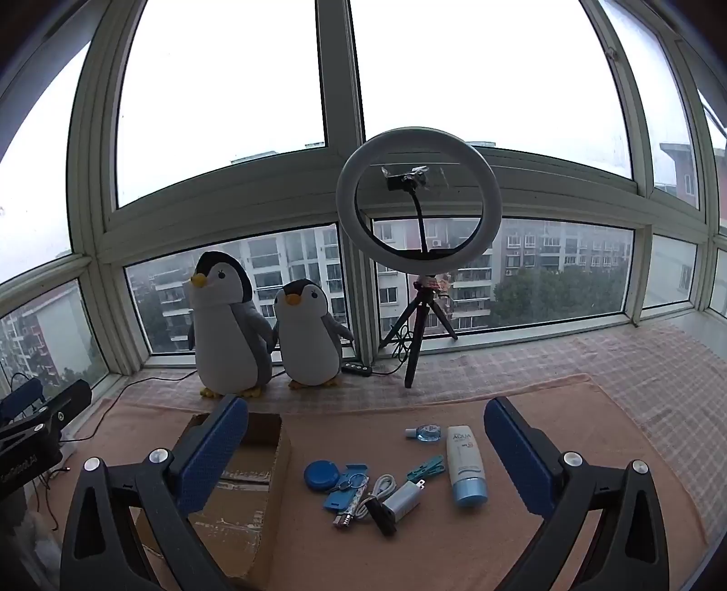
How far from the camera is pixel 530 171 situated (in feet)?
1.496

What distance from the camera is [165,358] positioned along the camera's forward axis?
2.219 feet

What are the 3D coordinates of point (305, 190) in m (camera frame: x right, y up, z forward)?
(-0.112, 0.233, 0.480)

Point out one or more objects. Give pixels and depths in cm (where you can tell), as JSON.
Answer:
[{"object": "pink mat", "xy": [545, 400], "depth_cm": 43.2}, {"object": "ring light", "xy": [418, 200]}]

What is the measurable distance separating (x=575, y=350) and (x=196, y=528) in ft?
2.796

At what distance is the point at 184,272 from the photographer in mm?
606

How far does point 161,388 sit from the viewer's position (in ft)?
1.848

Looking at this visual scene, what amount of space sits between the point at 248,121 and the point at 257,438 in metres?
0.611

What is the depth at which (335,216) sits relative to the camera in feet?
1.748

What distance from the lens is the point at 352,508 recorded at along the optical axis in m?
0.287

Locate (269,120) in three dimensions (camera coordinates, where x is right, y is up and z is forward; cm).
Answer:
(-19.6, 40.1, 45.0)

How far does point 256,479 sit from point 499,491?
1.122 feet

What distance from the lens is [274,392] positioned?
1.820 ft

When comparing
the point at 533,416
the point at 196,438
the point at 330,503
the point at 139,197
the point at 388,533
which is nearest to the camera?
the point at 196,438

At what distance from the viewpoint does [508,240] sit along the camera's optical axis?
0.595m

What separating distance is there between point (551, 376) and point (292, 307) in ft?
1.815

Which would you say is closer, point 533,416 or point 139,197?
point 533,416

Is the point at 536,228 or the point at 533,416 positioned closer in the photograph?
the point at 533,416
